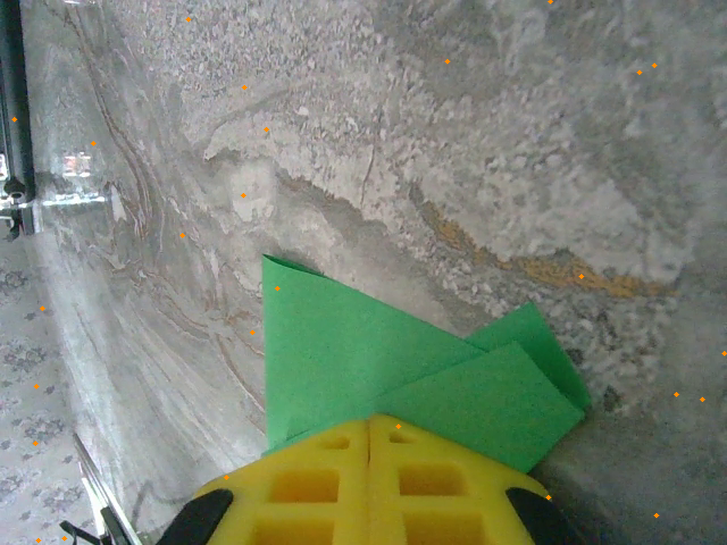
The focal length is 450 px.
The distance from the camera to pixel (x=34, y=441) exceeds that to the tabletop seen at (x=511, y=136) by 23 inches.
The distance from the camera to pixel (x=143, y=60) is 6 inches.
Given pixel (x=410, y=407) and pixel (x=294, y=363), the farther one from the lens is pixel (x=294, y=363).
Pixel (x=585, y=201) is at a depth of 2 inches.
